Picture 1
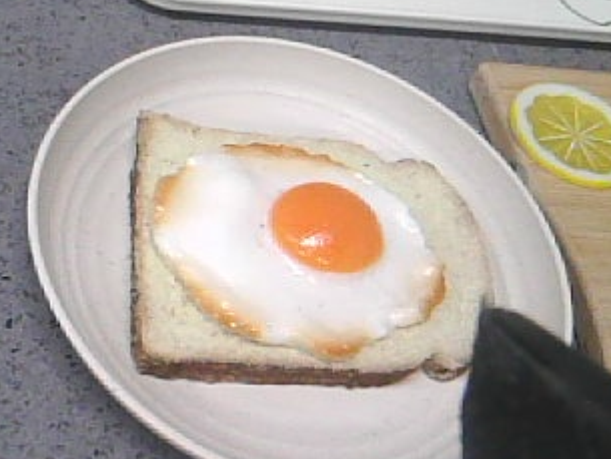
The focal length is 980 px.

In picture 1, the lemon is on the right.
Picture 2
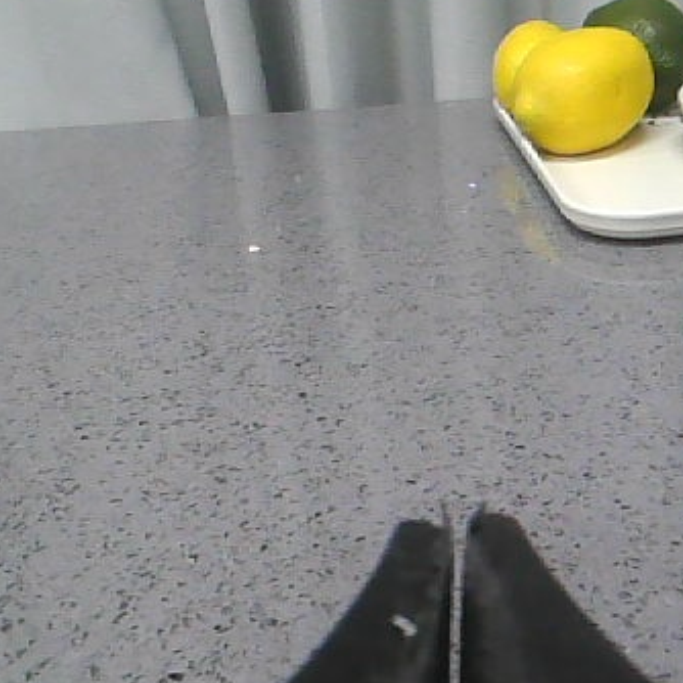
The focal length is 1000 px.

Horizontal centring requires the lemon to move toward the left.
